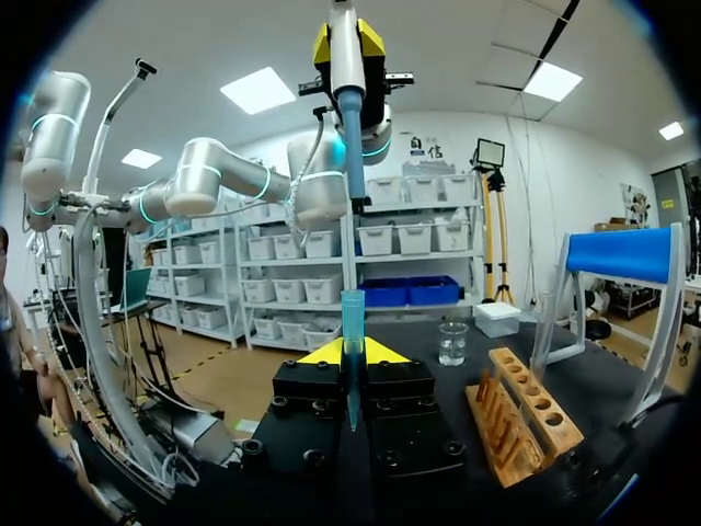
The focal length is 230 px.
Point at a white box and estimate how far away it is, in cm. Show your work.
Position in the image: (414, 236)
Endpoints: (413, 224), (415, 253)
Size in pixels = sqrt((415 - 413)^2 + (253 - 224)^2) = 29 px
Real size: about 22.7 cm
Depth = focal length * real size / size in pixels = 230 * 22.7 / 29 = 180.0 cm
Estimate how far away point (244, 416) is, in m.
1.10
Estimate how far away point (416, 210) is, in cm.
217.5
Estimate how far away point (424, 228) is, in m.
1.74
